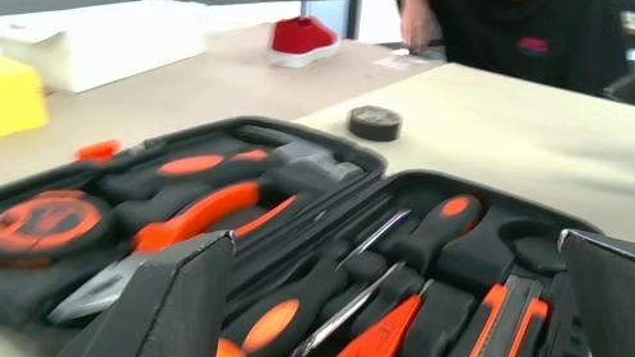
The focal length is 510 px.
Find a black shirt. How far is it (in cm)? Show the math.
Location: (525, 4)
Edge pixels: (443, 30), (619, 11)
Span in pixels = sqrt((619 - 443)^2 + (30 - 11)^2) = 177 px
True span: about 32.1 cm
Distance = focal length * true span / span in pixels = 510 * 32.1 / 177 = 92.5 cm
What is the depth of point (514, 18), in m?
0.92
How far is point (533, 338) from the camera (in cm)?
21.9
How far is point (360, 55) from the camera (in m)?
0.85
